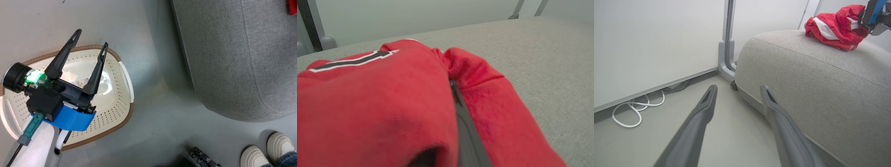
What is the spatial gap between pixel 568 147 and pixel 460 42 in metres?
0.238

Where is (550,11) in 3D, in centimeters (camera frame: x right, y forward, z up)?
(56.7, 82.6, 38.8)

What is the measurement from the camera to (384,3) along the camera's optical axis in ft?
1.553

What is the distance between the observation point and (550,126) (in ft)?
0.632

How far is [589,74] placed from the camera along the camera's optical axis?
0.301 m

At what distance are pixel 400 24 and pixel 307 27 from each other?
10.57 inches

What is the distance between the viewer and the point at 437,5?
588 millimetres

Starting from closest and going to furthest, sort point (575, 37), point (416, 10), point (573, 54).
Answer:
point (573, 54), point (575, 37), point (416, 10)

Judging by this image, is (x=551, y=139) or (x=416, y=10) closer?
(x=551, y=139)

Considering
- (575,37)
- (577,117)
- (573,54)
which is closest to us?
(577,117)

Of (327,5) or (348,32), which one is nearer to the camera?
(327,5)

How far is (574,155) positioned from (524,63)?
0.165m

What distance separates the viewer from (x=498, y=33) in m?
0.391

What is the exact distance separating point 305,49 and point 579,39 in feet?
2.579

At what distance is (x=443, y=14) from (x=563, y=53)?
17.70 inches

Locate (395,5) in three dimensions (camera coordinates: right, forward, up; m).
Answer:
(-0.165, 0.497, 0.253)

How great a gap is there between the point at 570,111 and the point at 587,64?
193 millimetres

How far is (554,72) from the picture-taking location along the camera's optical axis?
28.4 cm

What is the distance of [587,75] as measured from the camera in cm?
29.9

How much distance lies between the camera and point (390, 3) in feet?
1.588

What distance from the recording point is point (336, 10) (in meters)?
0.410

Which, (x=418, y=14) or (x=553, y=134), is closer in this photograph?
(x=553, y=134)

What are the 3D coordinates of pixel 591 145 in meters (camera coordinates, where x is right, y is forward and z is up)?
(0.170, 0.183, -0.072)
